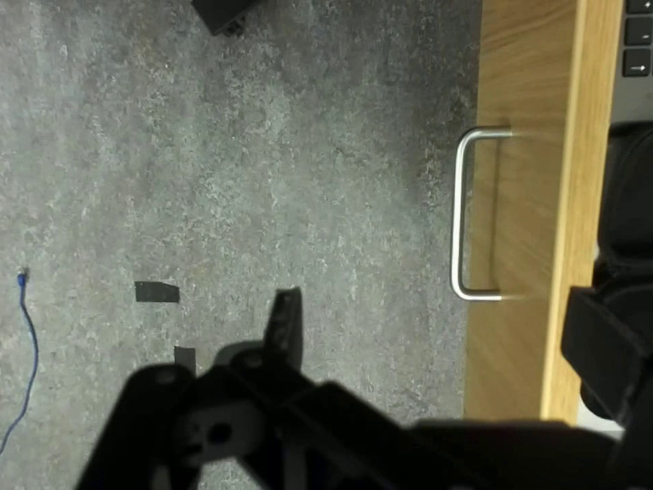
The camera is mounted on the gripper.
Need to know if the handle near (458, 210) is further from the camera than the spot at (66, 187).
No
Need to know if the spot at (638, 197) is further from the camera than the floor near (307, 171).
No
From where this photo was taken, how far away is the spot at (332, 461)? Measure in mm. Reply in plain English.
The camera is separated from the spot at (332, 461) by 84 millimeters.
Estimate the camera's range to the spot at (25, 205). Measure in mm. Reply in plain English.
From the viewpoint of this photo, the spot at (25, 205) is 1099 millimeters away.
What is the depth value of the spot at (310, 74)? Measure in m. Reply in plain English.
The estimated depth of the spot at (310, 74) from the camera is 1.014 meters.
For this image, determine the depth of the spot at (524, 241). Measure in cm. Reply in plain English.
Measured from the camera, the spot at (524, 241) is 27.4 centimeters away.
